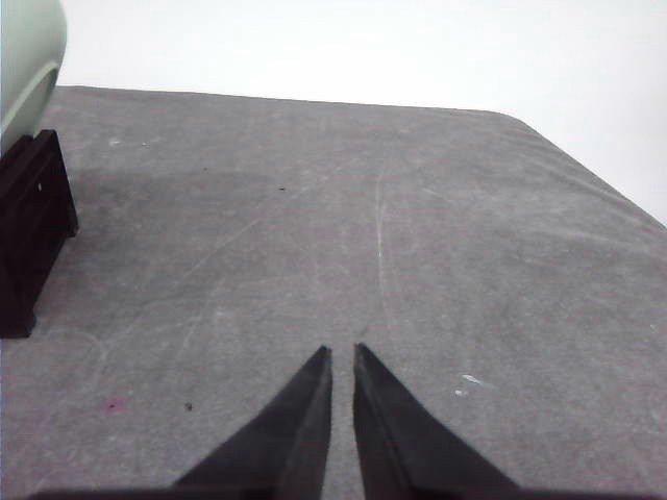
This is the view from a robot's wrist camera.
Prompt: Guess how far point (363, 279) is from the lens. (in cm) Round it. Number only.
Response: 34

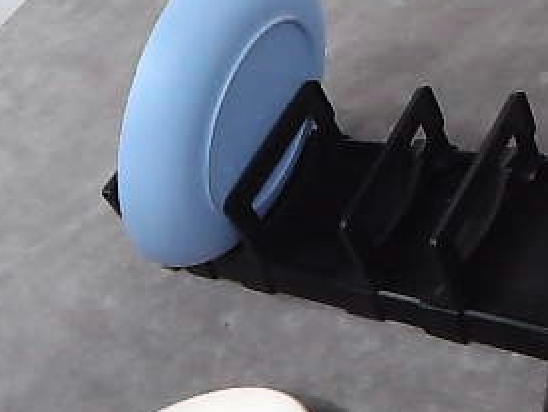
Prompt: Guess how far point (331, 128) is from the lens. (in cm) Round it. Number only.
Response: 57

